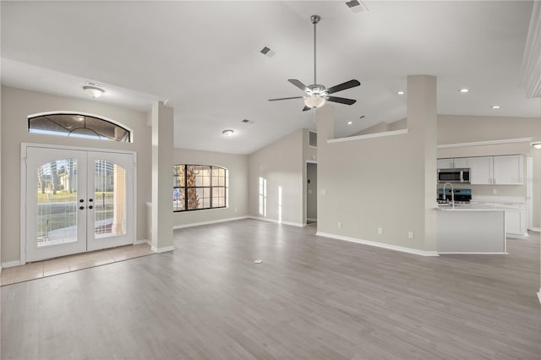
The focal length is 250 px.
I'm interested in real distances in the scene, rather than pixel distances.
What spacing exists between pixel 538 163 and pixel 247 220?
27.3 feet

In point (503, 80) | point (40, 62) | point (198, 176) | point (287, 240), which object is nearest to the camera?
point (40, 62)

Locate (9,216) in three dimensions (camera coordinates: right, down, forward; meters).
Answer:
(-4.37, 0.62, 4.24)

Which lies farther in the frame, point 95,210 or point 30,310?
point 95,210

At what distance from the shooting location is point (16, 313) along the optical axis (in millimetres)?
2777

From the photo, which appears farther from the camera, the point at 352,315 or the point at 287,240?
the point at 287,240

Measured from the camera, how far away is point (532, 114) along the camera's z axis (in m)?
6.35

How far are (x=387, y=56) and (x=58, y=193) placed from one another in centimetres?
631

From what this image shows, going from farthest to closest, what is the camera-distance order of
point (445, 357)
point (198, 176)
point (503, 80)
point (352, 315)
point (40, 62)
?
point (198, 176), point (503, 80), point (40, 62), point (352, 315), point (445, 357)

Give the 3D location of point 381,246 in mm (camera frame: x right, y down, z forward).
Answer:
(2393, 1428, 5449)

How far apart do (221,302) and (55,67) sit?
388 cm

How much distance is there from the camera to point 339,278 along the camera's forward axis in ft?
12.4

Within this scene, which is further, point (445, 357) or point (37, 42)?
point (37, 42)

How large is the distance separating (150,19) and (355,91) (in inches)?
169

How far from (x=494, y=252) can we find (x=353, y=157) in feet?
10.7

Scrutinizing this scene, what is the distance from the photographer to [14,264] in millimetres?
4285

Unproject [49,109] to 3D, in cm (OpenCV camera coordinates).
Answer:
(-402, -128, 460)

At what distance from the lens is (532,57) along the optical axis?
2.60 metres

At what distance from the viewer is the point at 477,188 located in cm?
720

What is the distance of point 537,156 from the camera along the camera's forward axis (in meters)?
6.55

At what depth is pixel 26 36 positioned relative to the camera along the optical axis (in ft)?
9.66

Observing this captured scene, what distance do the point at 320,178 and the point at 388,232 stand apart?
2.11 m

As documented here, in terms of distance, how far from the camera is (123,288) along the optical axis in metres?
3.45
